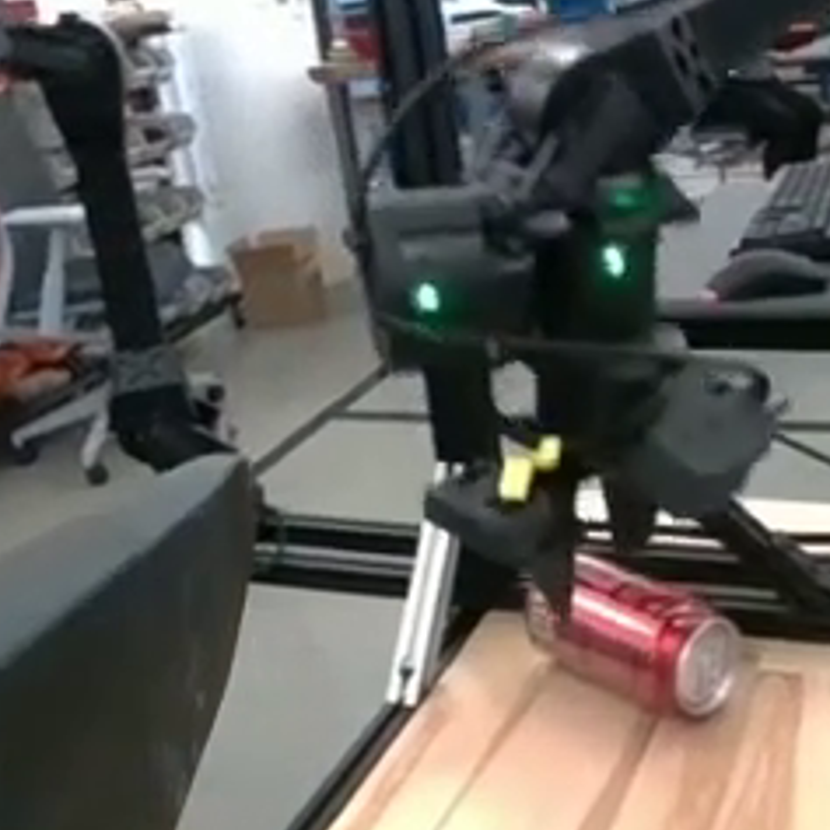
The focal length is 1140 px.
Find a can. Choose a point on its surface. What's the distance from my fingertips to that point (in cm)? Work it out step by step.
Where the fingertips would meet: at (628, 503), depth: about 10.9 cm
Can: at (639, 639), depth: about 60.9 cm
Ahead = object depth - fingertip depth = 60.9 - 10.9 = 50.0 cm
Right of the fingertips: about 5.5 cm
Down from the fingertips: about 15.8 cm
Distance = sqrt(ahead^2 + right^2 + down^2) = sqrt(50.0^2 + 5.5^2 + 15.8^2) = 52.7 cm
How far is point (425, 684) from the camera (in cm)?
68.7
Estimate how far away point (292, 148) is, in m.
4.204
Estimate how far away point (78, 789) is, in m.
0.074
